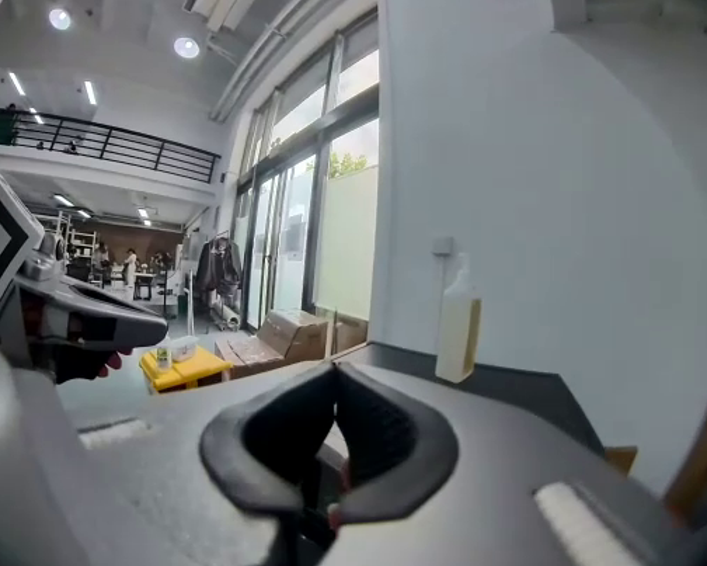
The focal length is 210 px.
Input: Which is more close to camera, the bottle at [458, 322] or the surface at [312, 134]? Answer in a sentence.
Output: The bottle at [458, 322] is in front.
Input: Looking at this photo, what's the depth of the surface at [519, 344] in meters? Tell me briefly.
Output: About 0.70 m from the camera.
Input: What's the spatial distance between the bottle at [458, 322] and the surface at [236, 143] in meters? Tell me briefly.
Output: approx 4.68 m
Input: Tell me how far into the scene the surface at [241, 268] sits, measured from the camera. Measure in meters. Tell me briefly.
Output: Estimated at 2.97 m.
